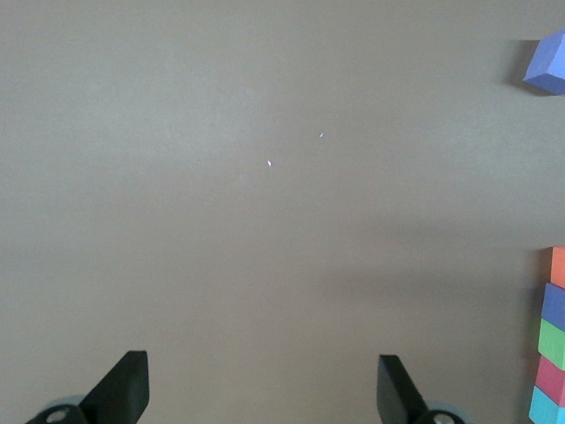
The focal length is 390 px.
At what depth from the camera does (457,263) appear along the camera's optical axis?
61.2 centimetres

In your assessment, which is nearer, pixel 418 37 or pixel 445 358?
pixel 418 37

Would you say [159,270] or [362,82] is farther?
[159,270]

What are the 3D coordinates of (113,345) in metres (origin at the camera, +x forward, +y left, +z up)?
(0.653, 0.286, -0.227)

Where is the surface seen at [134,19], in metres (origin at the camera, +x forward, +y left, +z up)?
(0.589, 0.220, 0.285)

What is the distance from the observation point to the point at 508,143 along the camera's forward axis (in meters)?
0.588

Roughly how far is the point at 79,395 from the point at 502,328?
725 millimetres

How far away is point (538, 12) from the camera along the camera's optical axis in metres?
0.565

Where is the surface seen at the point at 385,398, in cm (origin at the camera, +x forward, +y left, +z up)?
(14.1, -3.8, -6.9)

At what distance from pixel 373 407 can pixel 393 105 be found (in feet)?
1.626

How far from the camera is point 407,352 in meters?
0.632

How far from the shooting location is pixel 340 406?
64.8cm

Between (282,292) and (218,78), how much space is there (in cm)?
34.7

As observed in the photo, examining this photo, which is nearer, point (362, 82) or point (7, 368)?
point (362, 82)

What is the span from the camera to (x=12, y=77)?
60.7cm

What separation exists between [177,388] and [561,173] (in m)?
0.709

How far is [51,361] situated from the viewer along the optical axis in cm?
66.0

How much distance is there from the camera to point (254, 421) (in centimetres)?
65.8

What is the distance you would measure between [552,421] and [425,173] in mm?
426

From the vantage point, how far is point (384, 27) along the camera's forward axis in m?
0.576

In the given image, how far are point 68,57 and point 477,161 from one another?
641mm
